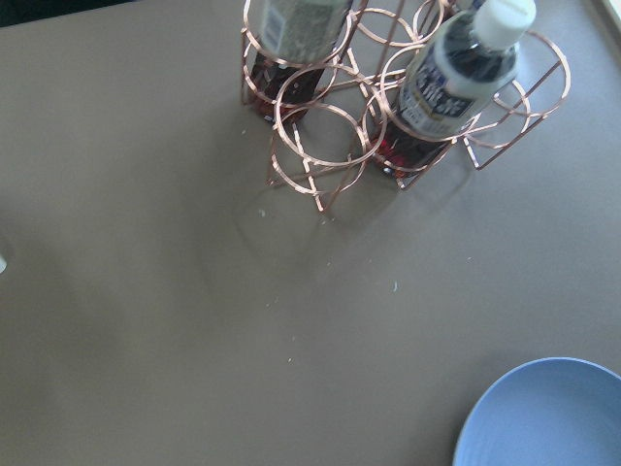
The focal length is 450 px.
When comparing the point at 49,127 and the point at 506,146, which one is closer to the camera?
the point at 49,127

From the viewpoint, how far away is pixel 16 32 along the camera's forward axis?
1.511 feet

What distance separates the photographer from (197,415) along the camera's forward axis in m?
0.384

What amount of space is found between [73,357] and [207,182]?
0.196 meters

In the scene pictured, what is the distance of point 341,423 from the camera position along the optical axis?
40.0 cm

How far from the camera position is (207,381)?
15.48 inches

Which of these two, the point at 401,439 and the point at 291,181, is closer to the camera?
the point at 401,439

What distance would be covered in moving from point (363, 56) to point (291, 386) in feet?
1.213

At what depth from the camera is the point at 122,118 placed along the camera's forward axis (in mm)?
451

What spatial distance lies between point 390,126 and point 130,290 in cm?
28.2

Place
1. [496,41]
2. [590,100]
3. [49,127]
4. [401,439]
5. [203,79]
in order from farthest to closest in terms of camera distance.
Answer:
[590,100], [203,79], [49,127], [401,439], [496,41]

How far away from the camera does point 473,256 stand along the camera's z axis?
1.533 ft

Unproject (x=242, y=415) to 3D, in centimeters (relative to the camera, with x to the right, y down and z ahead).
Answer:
(-5.9, 15.5, 38.9)

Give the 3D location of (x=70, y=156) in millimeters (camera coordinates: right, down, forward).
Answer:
(-231, -76, 432)

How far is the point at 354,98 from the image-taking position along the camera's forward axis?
1.649ft

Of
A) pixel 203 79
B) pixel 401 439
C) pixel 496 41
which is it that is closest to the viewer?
pixel 496 41

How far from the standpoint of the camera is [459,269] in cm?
46.0

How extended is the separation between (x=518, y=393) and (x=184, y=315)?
32.2 cm

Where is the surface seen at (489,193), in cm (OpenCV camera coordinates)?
(19.4, -4.6, 49.2)

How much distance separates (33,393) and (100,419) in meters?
0.059

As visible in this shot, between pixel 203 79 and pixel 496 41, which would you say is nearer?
pixel 496 41

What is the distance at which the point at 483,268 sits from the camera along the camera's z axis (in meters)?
0.465

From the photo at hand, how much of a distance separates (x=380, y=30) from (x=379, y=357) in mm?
376
